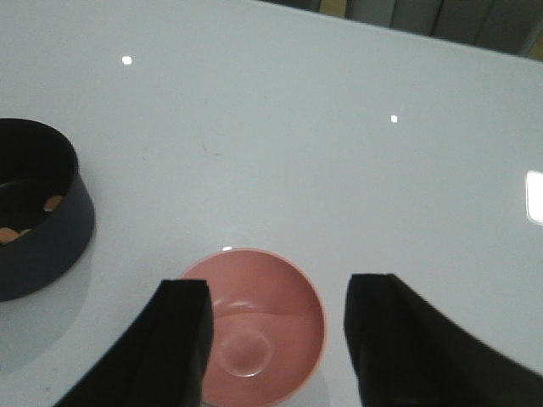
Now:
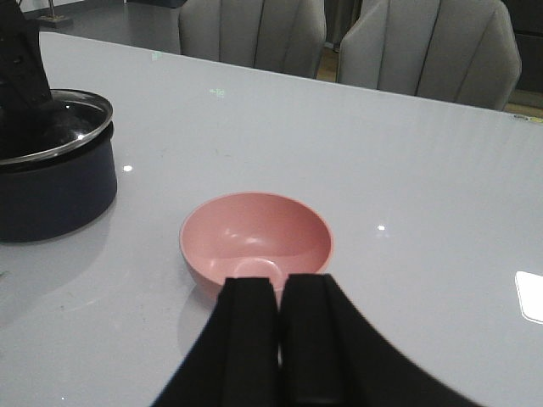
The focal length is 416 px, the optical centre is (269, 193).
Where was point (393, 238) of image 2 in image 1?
hidden
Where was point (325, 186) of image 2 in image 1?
[325, 194]
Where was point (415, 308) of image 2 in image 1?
hidden
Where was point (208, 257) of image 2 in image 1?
hidden
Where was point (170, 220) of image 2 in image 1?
[154, 258]
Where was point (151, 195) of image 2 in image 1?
[133, 222]
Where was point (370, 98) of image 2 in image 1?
[383, 44]
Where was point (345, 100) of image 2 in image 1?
[353, 49]
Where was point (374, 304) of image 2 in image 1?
hidden
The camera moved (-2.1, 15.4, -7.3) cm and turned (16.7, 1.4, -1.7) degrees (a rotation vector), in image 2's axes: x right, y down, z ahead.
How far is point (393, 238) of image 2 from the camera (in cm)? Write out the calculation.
Match in image 1: hidden, so can't triangulate
Estimated depth ≈ 46.5 cm
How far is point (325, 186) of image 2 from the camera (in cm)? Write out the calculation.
Match in image 1: (325, 194)
Lens distortion: small
Corrected for the turn = (325, 194) rotated by (-16.7, -1.4, 1.7) degrees = (315, 320)
Parallax in y = 320 - 186 = 134 px
Pixels from centre = 320 - 193 = 127 px
Depth = (focal length × move down - pixels from centre × move ahead) / parallax = (416 × 15.4 - 127 × (-7.3)) / 134 = (6406.4 - (-927.1)) / 134 = 7333.5 / 134 = 54.7 cm
